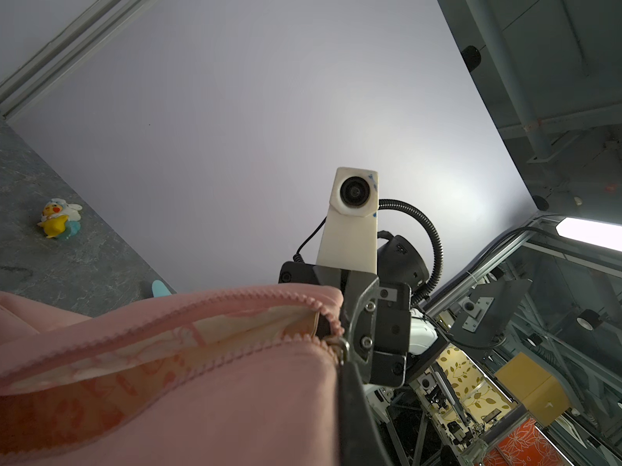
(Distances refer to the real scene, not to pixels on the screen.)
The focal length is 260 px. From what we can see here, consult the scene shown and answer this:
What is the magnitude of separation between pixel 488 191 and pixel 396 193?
0.286m

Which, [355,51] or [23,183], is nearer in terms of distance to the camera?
[23,183]

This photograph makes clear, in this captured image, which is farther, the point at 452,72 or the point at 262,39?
the point at 452,72

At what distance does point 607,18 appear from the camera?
1.673 m

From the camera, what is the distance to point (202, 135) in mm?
639

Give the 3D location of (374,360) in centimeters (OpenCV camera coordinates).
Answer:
(4.5, 8.2, 17.8)

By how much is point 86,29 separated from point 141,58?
96mm

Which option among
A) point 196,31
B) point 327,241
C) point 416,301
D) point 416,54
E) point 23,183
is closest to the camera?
point 327,241

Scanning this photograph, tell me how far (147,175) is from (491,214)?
0.940 metres

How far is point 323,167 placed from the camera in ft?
2.242

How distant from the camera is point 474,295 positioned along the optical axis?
785 millimetres

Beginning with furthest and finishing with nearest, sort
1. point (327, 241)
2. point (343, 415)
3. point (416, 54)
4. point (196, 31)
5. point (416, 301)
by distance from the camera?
point (416, 54), point (196, 31), point (416, 301), point (327, 241), point (343, 415)

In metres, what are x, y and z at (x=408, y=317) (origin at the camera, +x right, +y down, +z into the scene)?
(0.073, 0.058, 0.191)

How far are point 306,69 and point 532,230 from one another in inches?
29.90

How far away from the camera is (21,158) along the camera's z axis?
0.528 m

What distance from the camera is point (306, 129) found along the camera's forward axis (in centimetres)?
65.8

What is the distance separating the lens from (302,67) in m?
0.625

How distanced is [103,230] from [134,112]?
0.826ft

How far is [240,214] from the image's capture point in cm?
69.0

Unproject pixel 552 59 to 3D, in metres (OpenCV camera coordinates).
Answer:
(1.980, -1.329, 1.972)

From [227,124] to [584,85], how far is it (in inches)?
107.66

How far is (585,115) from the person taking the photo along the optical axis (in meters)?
1.690

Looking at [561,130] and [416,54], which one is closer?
[416,54]
